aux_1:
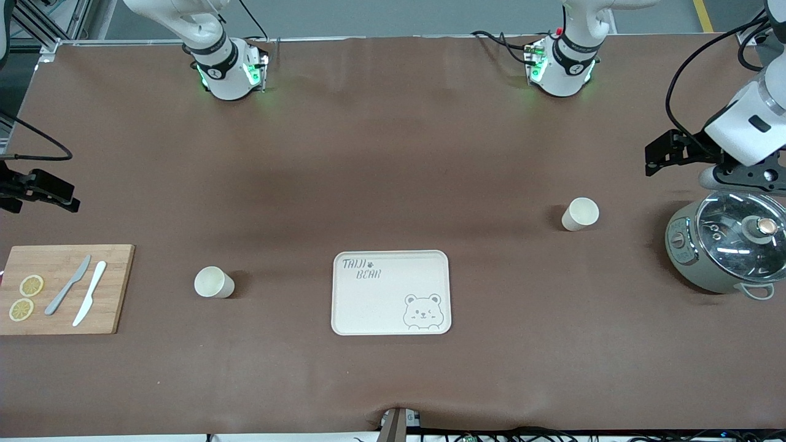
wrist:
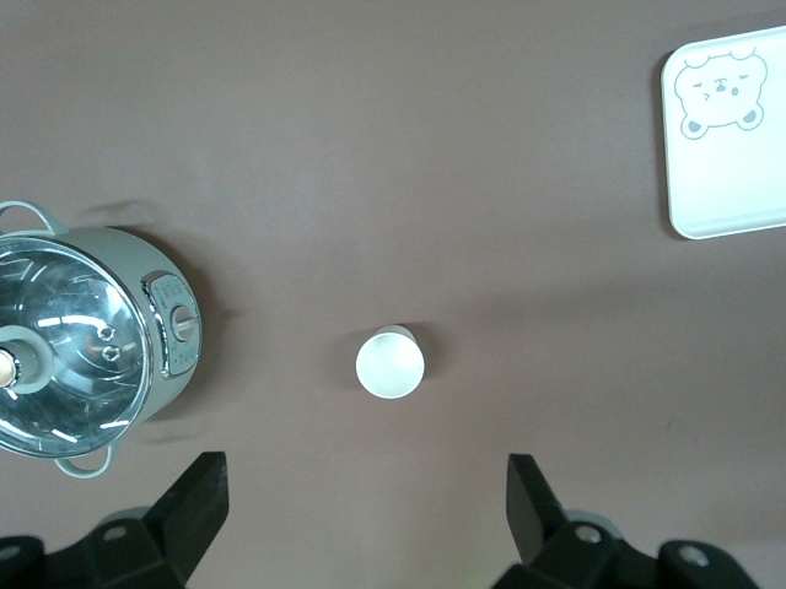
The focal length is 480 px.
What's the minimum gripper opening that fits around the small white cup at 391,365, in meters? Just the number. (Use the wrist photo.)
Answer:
0.073
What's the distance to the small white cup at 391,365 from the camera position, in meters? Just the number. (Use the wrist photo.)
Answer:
0.516
